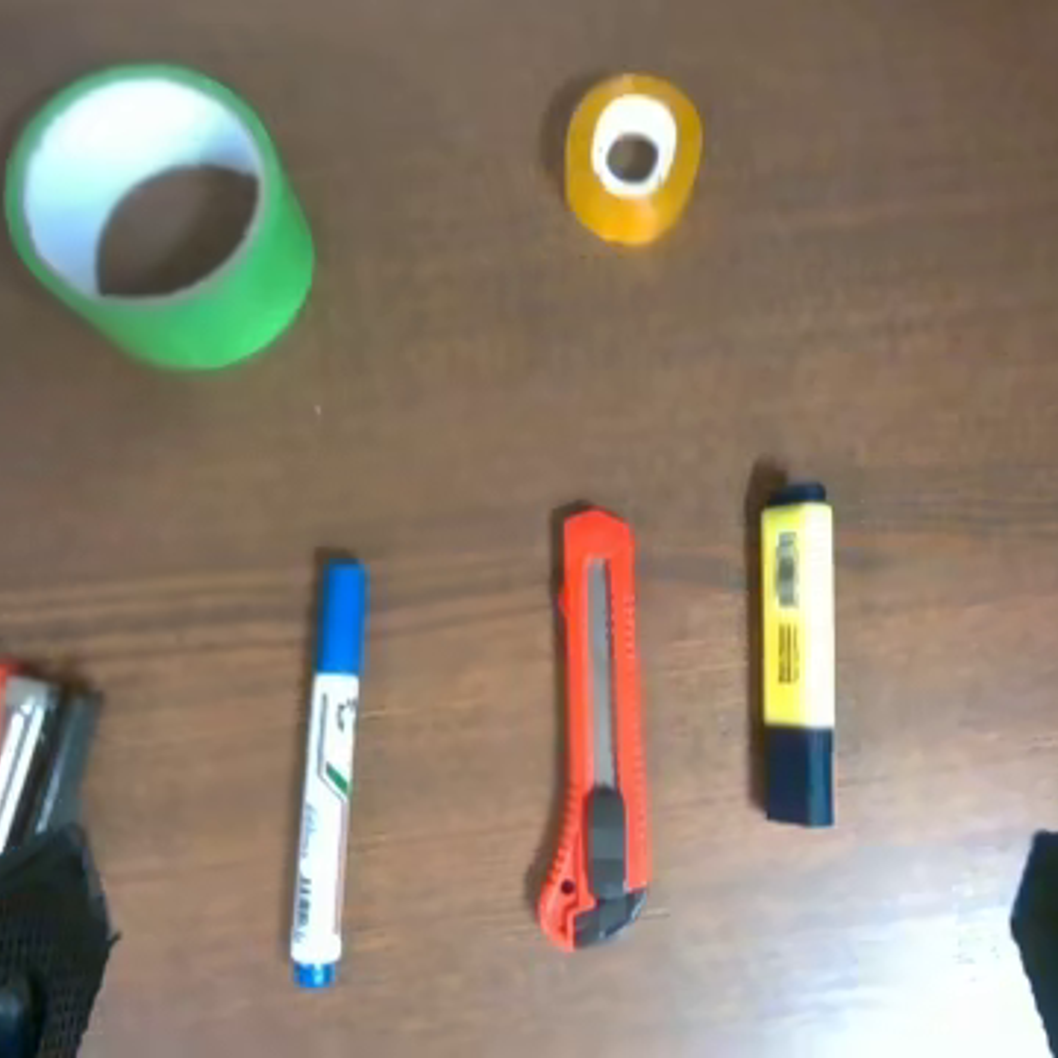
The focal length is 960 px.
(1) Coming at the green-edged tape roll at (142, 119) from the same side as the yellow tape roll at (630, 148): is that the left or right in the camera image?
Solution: Right
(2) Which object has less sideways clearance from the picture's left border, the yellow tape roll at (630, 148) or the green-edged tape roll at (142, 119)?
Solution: The green-edged tape roll
